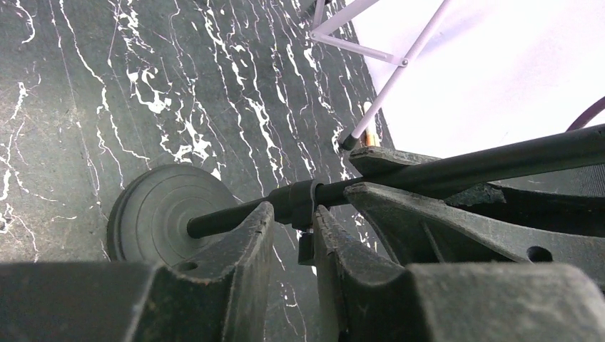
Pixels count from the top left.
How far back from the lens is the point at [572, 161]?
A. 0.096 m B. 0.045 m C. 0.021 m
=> A.
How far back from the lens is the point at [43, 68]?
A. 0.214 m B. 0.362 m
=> A.
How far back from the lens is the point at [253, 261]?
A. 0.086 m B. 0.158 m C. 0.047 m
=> A.
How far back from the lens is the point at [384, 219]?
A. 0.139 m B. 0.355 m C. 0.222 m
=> A.
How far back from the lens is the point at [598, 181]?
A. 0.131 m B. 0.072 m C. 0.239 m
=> A.
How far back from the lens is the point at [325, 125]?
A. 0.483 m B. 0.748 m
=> A.
